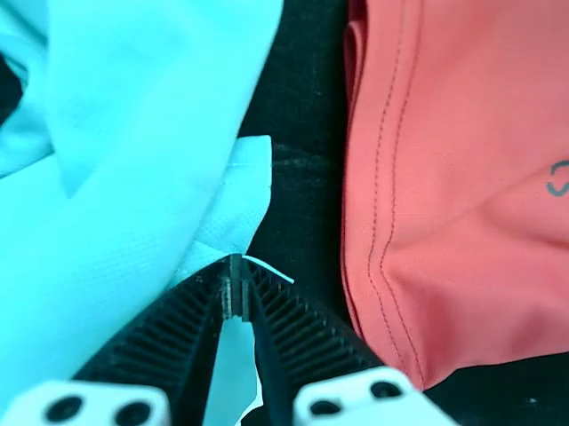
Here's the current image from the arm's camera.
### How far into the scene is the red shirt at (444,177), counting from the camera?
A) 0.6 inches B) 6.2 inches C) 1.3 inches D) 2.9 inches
B

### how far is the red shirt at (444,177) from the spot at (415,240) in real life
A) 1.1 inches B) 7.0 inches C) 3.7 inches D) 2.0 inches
A

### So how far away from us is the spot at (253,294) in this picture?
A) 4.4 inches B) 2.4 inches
A

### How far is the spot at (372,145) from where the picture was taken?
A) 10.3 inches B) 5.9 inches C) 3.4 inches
B

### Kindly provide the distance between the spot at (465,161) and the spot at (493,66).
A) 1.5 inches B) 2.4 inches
A

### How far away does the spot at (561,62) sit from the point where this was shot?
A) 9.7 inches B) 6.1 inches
B

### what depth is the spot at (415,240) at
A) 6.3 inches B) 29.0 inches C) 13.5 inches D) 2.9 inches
A

